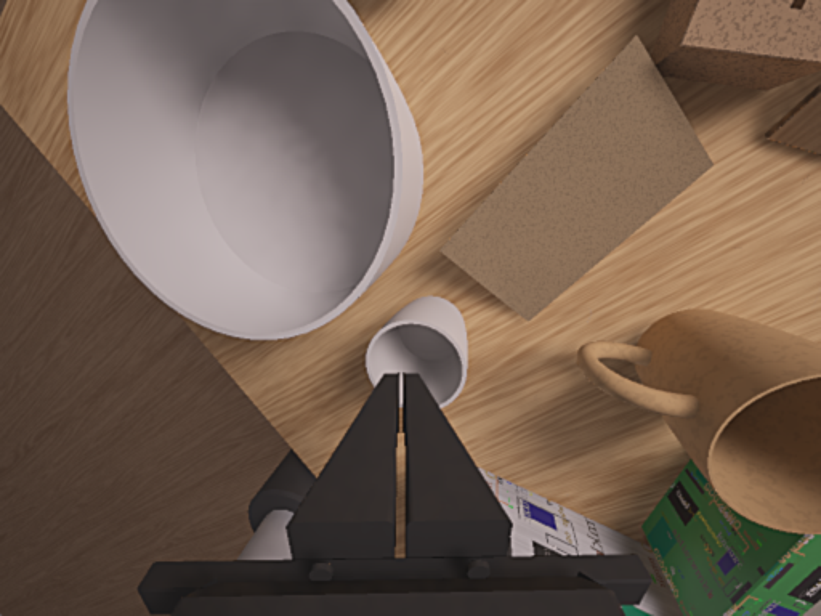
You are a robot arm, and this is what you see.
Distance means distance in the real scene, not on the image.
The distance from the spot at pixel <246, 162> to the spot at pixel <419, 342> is 16.8 centimeters.
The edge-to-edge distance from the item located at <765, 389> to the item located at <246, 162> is 11.0 centimeters.
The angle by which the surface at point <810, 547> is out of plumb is 89°.
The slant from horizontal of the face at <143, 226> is 87°.
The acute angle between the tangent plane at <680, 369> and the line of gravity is 4°.
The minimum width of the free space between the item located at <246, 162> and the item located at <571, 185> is 2.1 centimeters.
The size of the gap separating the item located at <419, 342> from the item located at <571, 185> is 2.4 centimeters.
